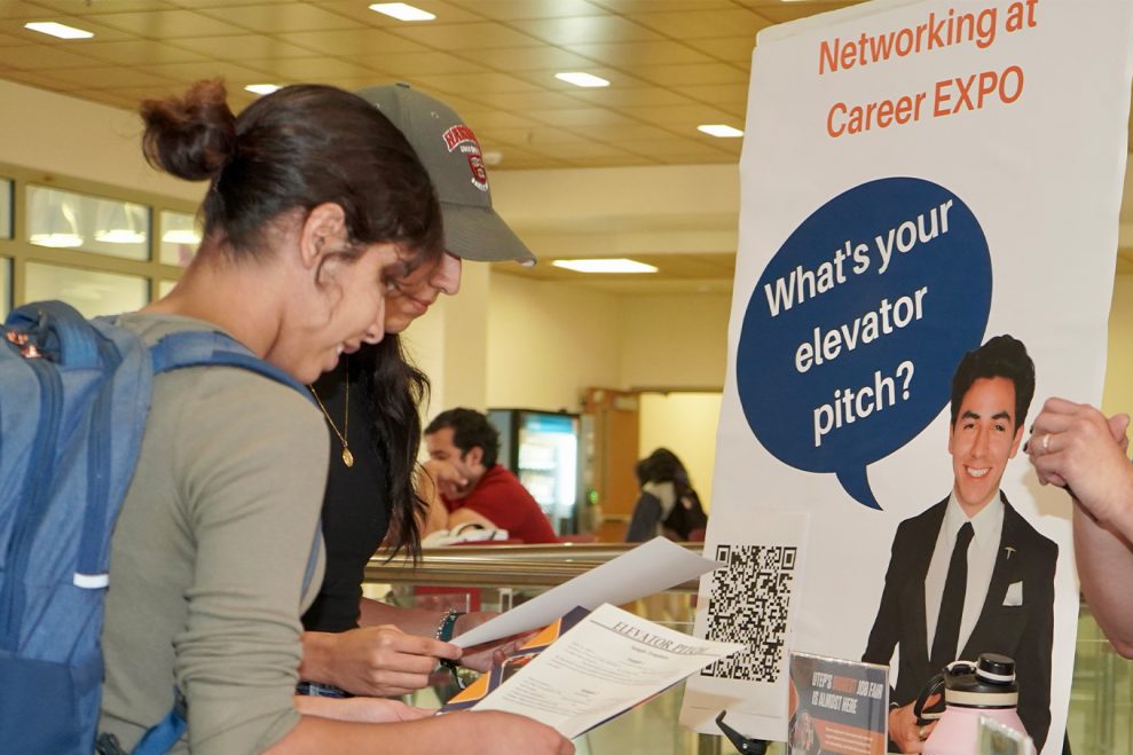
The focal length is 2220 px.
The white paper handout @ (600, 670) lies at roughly 6.6 ft from the camera.
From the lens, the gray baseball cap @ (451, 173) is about 7.8 ft away.
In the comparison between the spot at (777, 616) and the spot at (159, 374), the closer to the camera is the spot at (159, 374).
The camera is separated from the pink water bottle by 6.6 ft.
